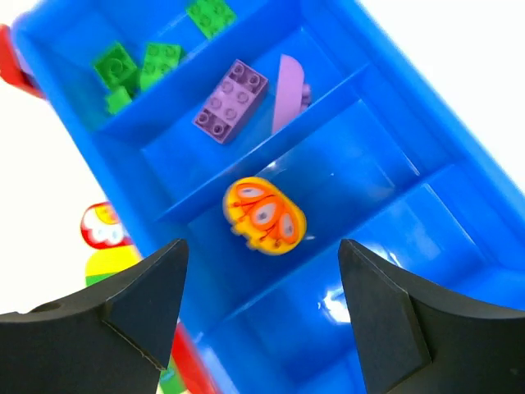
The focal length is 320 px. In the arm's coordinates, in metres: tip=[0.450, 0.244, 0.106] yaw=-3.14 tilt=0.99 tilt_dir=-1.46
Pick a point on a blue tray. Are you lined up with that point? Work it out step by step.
Blue tray: pixel (369, 164)
Spot straight below the gripper: (281, 245)
Offset right in the picture ≈ 0.067 m
Offset up in the picture ≈ 0.064 m
Picture right, in the arm's axes = (cos(yaw), sin(yaw)) = (cos(-3.14), sin(-3.14)) = (-1.000, -0.002)
Picture up, in the arm's axes = (-sin(yaw), cos(yaw)) = (0.002, -1.000)
Move = offset right × picture right + offset up × picture up = 0.067 × (-1.000, -0.002) + 0.064 × (0.002, -1.000) = (-0.067, -0.064) m
Target = tip + move = (0.450, 0.244) + (-0.067, -0.064) = (0.383, 0.180) m
Distance to move = √((-0.067)² + (-0.064)²) = 0.093 m
Lined up (within 0.02 m)? 0.093 ≥ 0.02, so no
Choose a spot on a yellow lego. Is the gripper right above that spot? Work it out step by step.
Yellow lego: pixel (264, 215)
Spot straight below the gripper: (281, 245)
Offset right in the picture ≈ -0.012 m
Offset up in the picture ≈ 0.022 m
Picture right, in the arm's axes = (cos(yaw), sin(yaw)) = (cos(-3.14), sin(-3.14)) = (-1.000, -0.002)
Picture up, in the arm's axes = (-sin(yaw), cos(yaw)) = (0.002, -1.000)
Move = offset right × picture right + offset up × picture up = -0.012 × (-1.000, -0.002) + 0.022 × (0.002, -1.000) = (0.012, -0.022) m
Target = tip + move = (0.450, 0.244) + (0.012, -0.022) = (0.462, 0.222) m
Distance to move = √(0.012² + (-0.022)²) = 0.025 m
Lined up (within 0.02 m)? 0.025 ≥ 0.02, so no
